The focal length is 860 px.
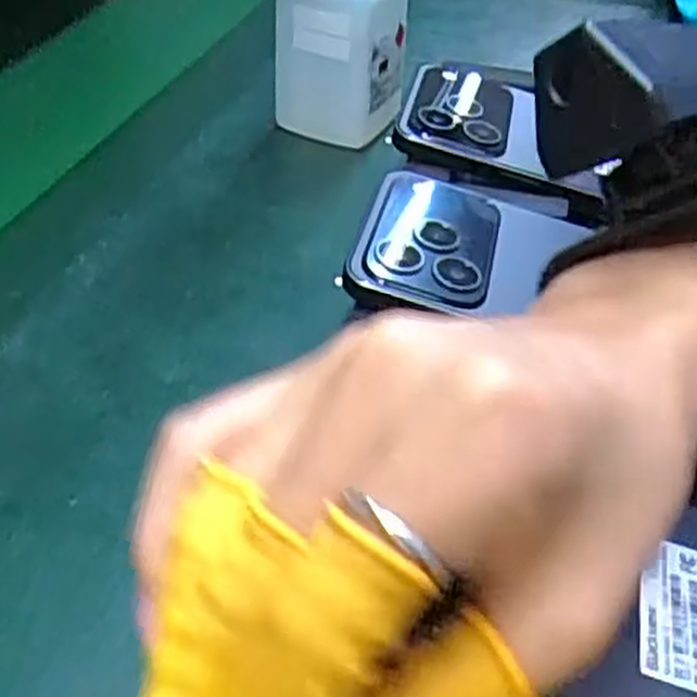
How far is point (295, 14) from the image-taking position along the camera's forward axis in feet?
1.305

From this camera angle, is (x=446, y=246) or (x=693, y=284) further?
(x=446, y=246)

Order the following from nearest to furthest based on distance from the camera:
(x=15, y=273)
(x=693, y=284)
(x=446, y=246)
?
1. (x=693, y=284)
2. (x=446, y=246)
3. (x=15, y=273)

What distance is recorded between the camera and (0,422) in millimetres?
288

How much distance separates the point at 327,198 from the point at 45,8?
53.5 cm

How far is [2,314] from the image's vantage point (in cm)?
32.7

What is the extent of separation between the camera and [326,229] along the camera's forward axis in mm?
384

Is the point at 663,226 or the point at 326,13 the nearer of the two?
the point at 663,226

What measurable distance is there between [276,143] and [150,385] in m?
0.182

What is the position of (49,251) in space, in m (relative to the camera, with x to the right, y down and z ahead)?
(-0.123, -0.040, 0.356)

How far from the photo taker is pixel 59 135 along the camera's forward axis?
788 millimetres

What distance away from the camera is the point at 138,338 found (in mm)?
324

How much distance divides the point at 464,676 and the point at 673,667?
0.088 metres

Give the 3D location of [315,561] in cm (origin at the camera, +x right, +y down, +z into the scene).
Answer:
(-0.5, 3.0, 12.3)

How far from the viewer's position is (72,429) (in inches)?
11.42

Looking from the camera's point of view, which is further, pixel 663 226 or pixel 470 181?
pixel 470 181

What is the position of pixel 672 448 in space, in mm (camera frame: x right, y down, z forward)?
(61, 19, 162)

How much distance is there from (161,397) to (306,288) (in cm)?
8.1

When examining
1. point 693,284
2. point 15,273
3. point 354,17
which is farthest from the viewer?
point 354,17

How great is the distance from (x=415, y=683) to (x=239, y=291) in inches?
9.08

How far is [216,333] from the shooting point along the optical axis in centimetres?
33.2

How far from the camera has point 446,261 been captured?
297 mm

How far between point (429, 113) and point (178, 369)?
15.7cm
